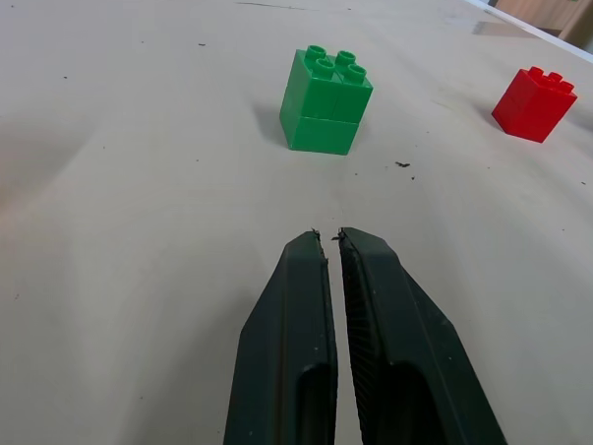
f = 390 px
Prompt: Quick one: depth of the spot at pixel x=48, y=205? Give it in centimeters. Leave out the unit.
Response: 13.0

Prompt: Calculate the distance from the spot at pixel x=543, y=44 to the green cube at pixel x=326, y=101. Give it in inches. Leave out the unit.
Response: 22.3

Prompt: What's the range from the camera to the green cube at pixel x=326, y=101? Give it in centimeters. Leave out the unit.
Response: 17.6

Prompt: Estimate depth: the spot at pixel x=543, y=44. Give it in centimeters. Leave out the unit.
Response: 56.8

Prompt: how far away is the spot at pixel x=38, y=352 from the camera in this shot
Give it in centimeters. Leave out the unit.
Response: 9.6

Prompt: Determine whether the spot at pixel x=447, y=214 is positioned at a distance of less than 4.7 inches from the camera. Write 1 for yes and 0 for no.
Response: 0

